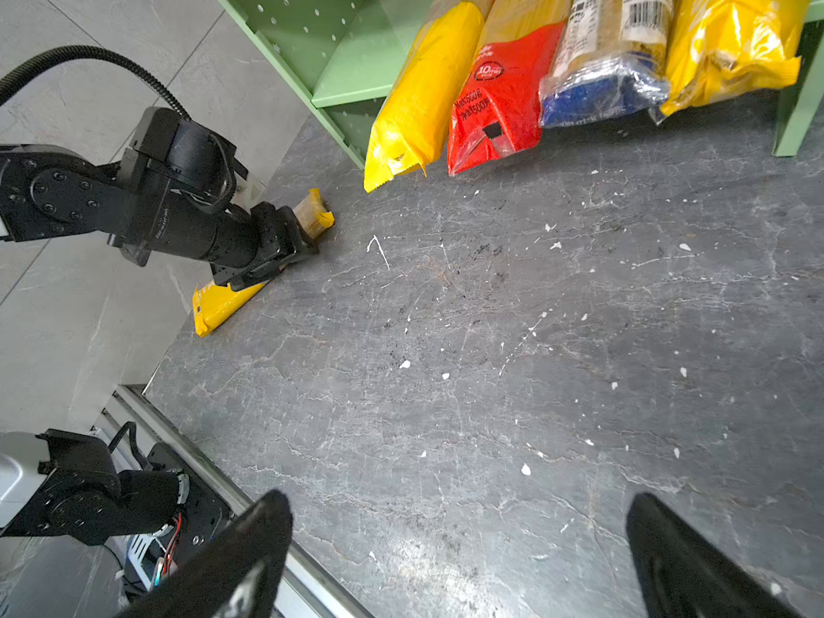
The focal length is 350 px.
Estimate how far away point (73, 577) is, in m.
0.461
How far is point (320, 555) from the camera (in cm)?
33.0
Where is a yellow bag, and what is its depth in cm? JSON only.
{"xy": [734, 39], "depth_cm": 17.6}
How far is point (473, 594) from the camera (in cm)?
26.7
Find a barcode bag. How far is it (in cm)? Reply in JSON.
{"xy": [603, 82], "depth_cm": 20.8}
